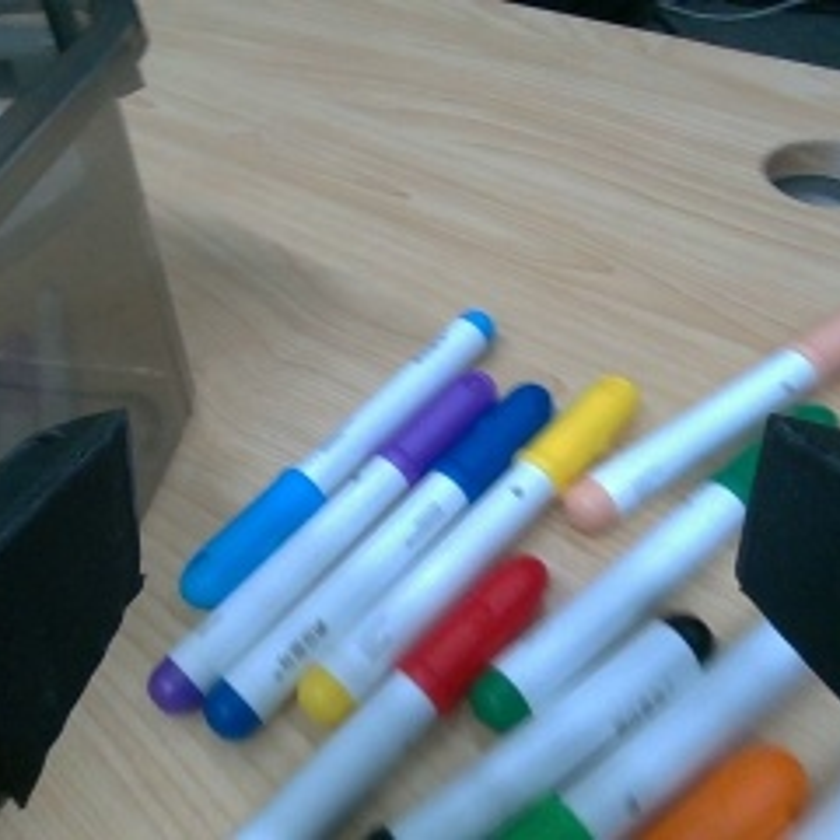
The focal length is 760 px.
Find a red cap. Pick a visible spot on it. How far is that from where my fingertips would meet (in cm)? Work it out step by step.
Where the fingertips would meet: pixel (422, 463), depth ≈ 11.2 cm
Red cap: pixel (495, 610), depth ≈ 19.0 cm
Forward = object depth − fingertip depth = 19.0 − 11.2 = 7.8 cm
Right of the fingertips ≈ 2.4 cm
Down from the fingertips ≈ 4.1 cm
Distance = √(forward² + right² + down²) = √(7.8² + 2.4² + 4.1²) = 9.1 cm
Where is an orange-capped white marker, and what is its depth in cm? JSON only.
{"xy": [645, 467], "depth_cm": 21.4}
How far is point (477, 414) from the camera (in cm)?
23.5
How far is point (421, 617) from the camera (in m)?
0.194
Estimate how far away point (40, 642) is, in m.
0.066
